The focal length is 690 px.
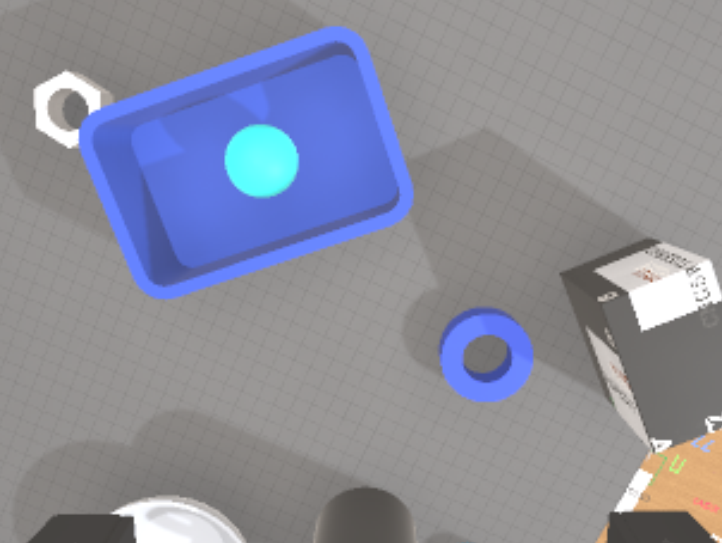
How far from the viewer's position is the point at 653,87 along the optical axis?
42.0cm

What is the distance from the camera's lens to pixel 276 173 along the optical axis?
0.396 metres

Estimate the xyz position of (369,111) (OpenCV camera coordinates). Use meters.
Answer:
(0.005, -0.099, 0.425)

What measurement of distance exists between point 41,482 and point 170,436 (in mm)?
97

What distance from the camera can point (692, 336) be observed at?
36.1cm

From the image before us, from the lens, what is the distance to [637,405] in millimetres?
370

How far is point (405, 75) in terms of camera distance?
423 mm

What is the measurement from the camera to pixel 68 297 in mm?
457

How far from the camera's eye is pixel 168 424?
472 mm

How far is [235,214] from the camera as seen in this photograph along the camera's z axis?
0.440 m

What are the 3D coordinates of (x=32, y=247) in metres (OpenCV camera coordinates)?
(-0.211, -0.016, 0.452)
